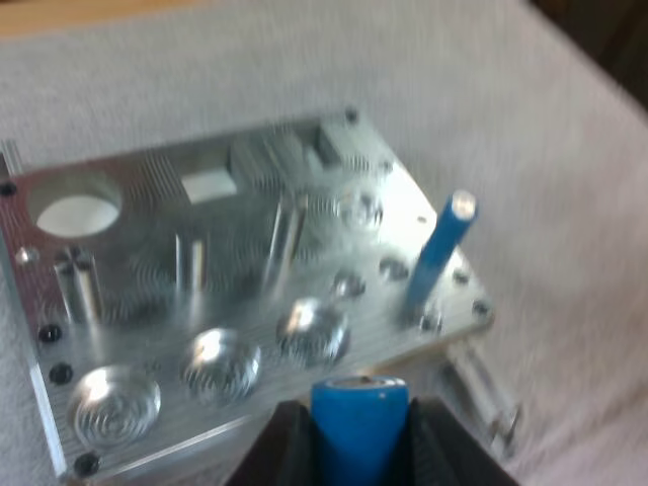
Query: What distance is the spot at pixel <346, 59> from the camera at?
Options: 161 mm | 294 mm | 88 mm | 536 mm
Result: 536 mm
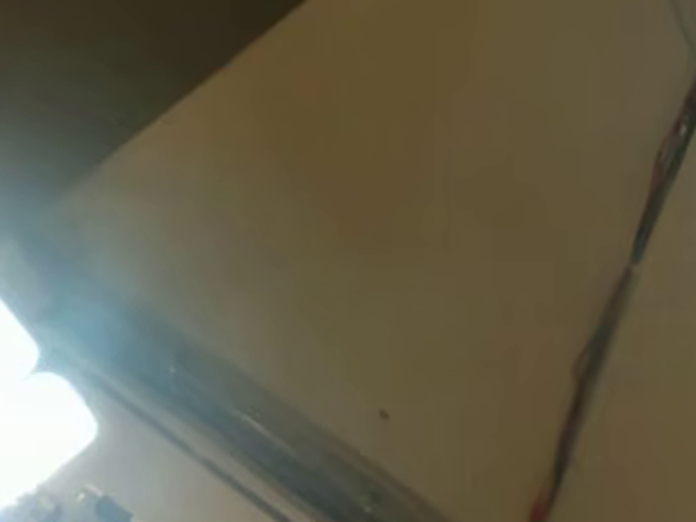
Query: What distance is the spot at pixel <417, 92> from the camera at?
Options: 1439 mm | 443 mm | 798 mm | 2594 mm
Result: 1439 mm
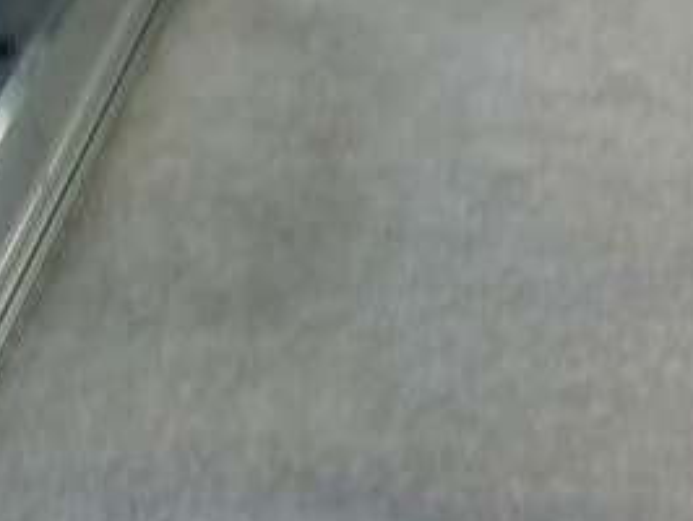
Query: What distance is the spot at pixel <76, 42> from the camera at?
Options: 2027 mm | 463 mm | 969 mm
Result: 463 mm
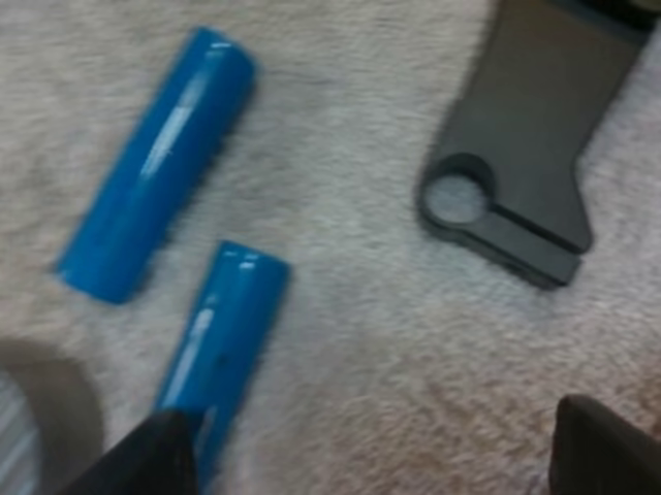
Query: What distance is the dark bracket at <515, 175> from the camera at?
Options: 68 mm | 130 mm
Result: 130 mm
